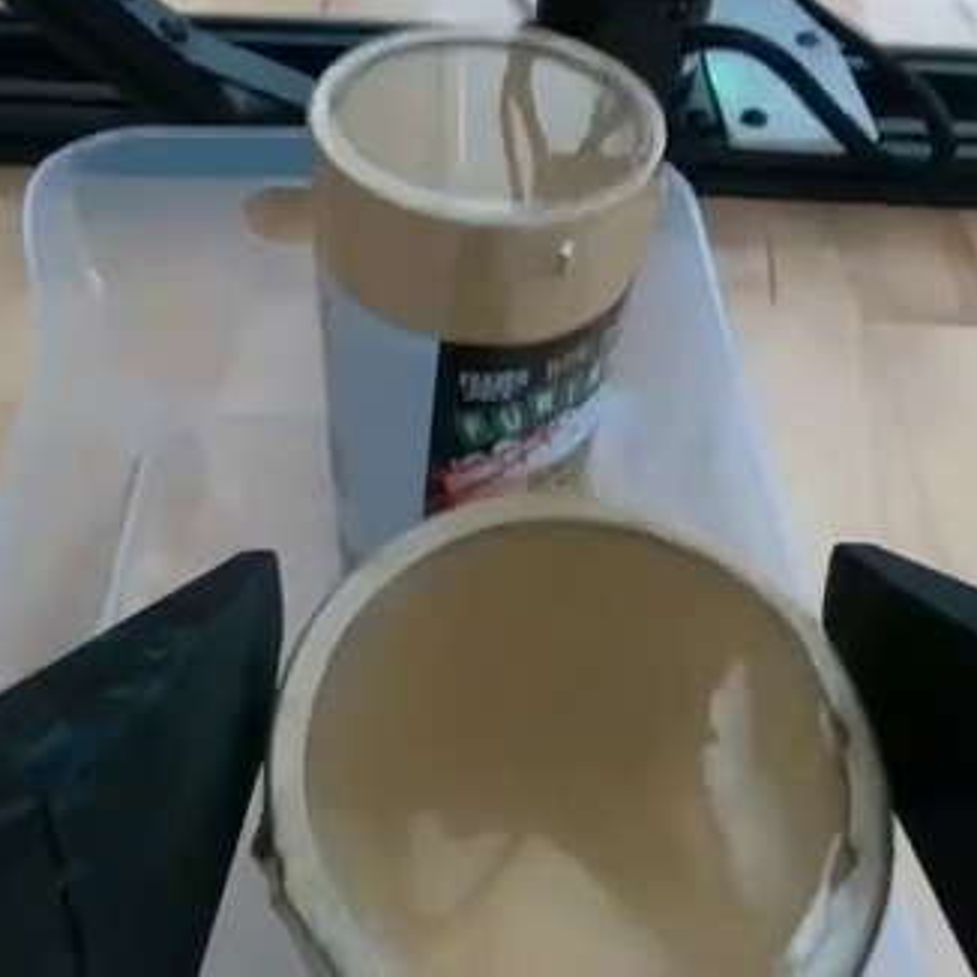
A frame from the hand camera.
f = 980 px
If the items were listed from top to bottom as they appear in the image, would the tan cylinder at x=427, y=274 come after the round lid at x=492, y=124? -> yes
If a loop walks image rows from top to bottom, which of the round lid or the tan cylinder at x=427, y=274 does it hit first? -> the round lid
